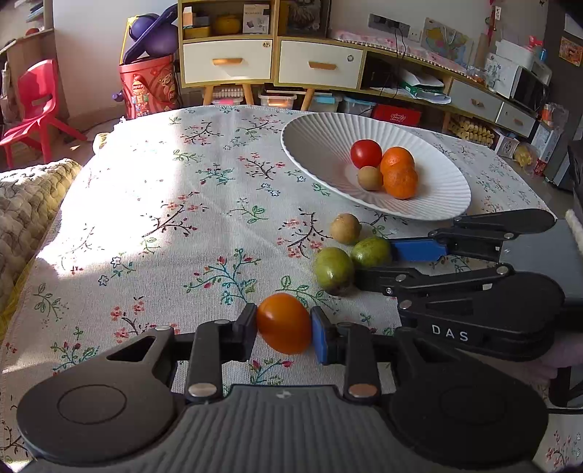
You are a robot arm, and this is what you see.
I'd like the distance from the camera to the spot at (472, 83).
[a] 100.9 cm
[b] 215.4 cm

a

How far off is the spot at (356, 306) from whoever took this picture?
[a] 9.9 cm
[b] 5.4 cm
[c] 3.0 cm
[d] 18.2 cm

d

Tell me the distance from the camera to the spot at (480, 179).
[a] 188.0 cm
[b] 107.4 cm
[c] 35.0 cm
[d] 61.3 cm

c

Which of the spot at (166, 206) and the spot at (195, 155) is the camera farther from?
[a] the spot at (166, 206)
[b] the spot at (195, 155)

b

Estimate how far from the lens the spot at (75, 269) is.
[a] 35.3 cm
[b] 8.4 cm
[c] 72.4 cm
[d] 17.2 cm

d

